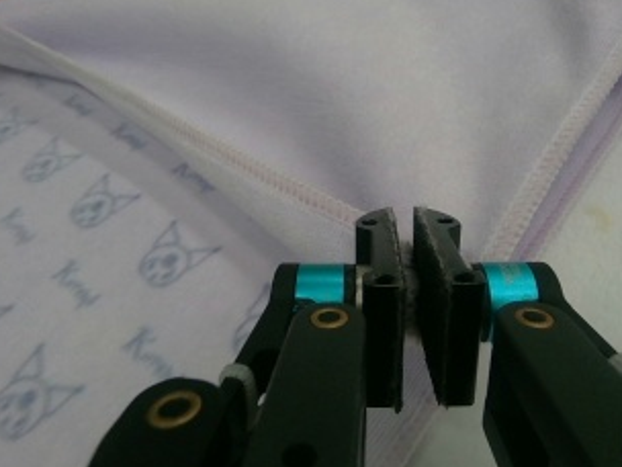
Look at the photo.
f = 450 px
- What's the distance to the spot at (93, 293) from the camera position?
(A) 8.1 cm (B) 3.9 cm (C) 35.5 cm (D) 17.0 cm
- (D) 17.0 cm
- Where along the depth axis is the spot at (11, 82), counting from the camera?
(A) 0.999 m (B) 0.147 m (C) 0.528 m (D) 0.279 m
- (D) 0.279 m
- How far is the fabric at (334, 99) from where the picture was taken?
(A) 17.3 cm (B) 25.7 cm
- (A) 17.3 cm
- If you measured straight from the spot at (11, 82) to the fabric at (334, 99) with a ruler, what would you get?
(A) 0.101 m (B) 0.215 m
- (B) 0.215 m
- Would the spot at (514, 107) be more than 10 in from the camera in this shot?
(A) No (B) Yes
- (A) No
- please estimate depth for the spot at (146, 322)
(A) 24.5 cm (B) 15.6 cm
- (B) 15.6 cm
